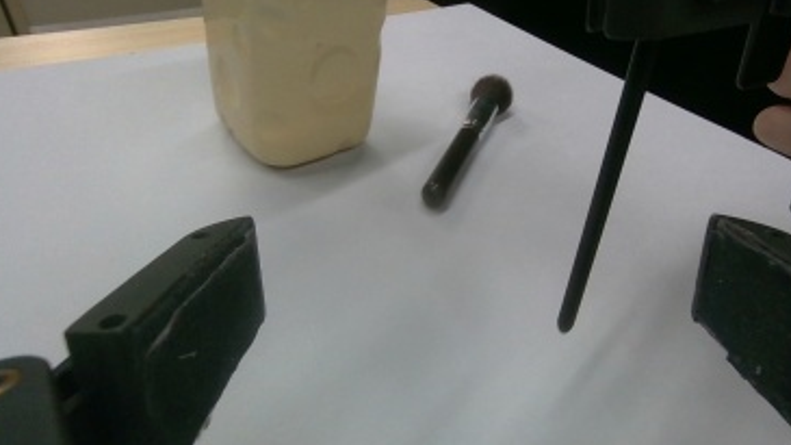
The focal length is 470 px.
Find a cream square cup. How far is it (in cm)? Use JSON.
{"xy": [291, 46], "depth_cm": 23.0}
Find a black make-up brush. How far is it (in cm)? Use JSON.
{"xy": [464, 146], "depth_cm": 31.6}
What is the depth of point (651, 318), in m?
0.251
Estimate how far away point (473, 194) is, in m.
0.302
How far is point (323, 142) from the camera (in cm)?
28.3
